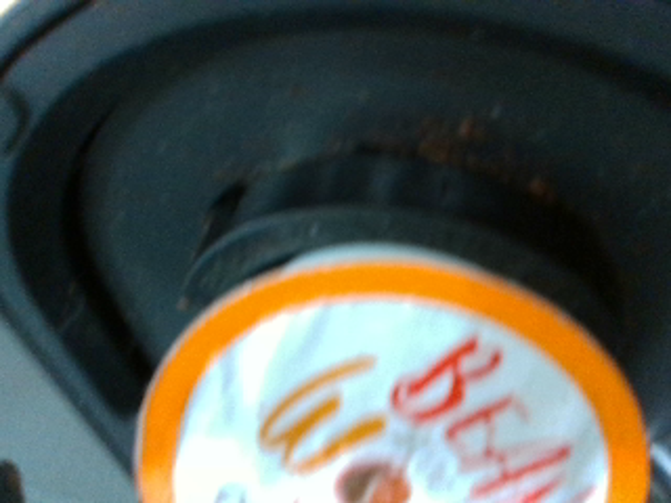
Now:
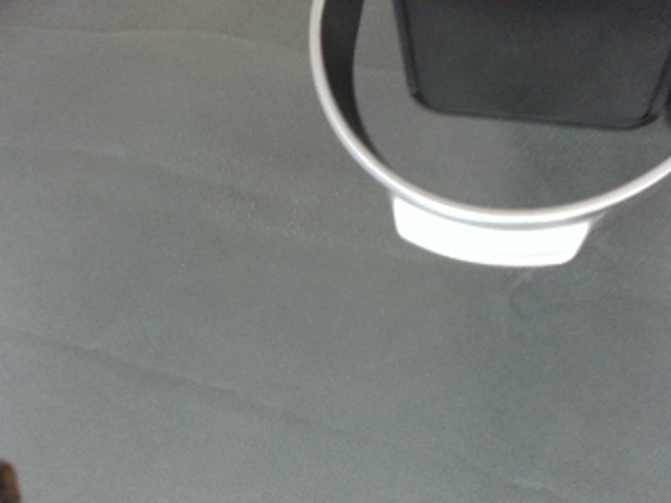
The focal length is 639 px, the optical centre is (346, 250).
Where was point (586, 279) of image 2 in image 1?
out of view
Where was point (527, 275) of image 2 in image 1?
out of view
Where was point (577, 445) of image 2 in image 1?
out of view
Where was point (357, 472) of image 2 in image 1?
out of view
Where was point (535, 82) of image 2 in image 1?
out of view
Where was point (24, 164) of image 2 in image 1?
out of view
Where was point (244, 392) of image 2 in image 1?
out of view
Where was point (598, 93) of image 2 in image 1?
out of view
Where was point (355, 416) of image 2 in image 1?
out of view
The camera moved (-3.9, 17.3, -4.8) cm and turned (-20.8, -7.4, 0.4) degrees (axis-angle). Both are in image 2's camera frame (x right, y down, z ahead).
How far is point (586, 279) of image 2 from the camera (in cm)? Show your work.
Same point in image 1: out of view, so can't triangulate
Estimated depth ≈ 38.4 cm
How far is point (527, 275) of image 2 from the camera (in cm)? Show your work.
Same point in image 1: out of view, so can't triangulate
Estimated depth ≈ 38.8 cm
